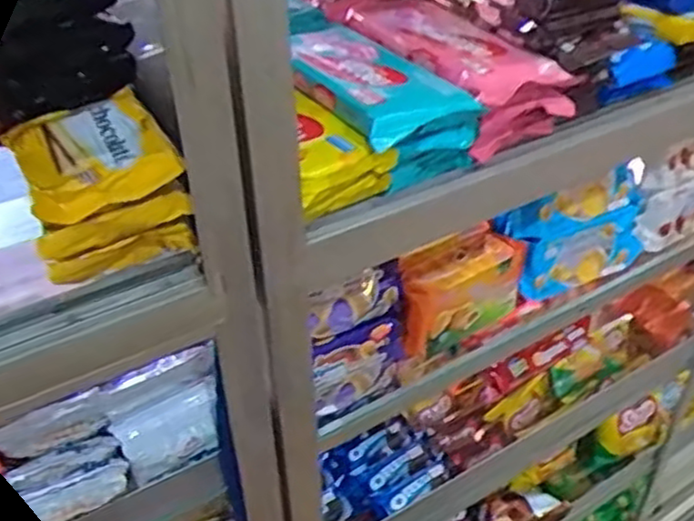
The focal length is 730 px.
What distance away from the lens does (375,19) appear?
0.730 m

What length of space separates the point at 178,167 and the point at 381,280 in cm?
29.3

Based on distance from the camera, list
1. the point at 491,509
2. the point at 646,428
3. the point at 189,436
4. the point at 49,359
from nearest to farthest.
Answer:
the point at 49,359
the point at 189,436
the point at 491,509
the point at 646,428

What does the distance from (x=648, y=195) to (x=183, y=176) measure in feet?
2.169

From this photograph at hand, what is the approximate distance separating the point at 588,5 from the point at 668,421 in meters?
0.973

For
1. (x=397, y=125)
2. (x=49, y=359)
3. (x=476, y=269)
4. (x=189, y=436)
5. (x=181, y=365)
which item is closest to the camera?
(x=49, y=359)

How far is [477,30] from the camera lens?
25.85 inches

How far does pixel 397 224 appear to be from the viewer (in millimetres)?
583

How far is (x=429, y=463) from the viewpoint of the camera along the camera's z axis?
3.196 ft

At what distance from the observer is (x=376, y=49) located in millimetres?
640

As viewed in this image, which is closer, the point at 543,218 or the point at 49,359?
the point at 49,359

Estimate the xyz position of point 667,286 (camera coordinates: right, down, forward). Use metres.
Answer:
(0.705, 0.058, 1.604)

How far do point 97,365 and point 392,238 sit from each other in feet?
0.805

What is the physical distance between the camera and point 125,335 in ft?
1.579

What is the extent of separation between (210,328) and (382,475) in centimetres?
51.8

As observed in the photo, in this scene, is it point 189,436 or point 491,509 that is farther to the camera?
point 491,509

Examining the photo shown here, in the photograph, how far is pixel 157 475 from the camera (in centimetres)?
61.5

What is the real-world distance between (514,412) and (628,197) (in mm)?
552

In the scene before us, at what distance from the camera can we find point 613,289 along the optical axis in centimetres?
89.5

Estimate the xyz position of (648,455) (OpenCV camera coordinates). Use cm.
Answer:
(55.6, 35.9, 133.9)

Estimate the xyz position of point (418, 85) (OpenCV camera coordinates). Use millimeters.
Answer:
(56, -136, 568)

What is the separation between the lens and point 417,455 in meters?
0.984

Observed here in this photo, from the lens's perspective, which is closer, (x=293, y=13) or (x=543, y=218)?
(x=293, y=13)
